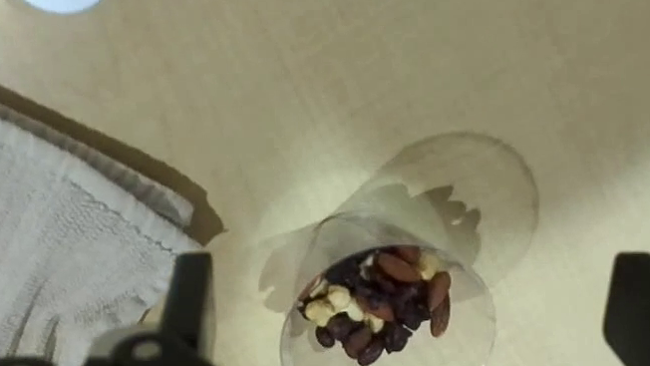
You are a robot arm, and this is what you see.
* **nearest to cam (the spot at pixel (164, 317)|the spot at pixel (539, 222)):** the spot at pixel (164, 317)
* **the spot at pixel (432, 157) ↔ the spot at pixel (117, 257) distance:** 14.9 cm
* **camera range to the spot at pixel (341, 339):** 33.5 cm
* **sensor-to-spot at pixel (24, 278) distance:** 31.9 cm
* **distance between the spot at pixel (24, 278) and the spot at pixel (164, 317):** 22.2 cm
* **the spot at pixel (270, 107) range from camera:** 31.9 cm
* **the spot at pixel (432, 157) depth from viewpoint:** 34.2 cm
* **distance the spot at pixel (270, 107) to the spot at pixel (539, 222):** 14.6 cm
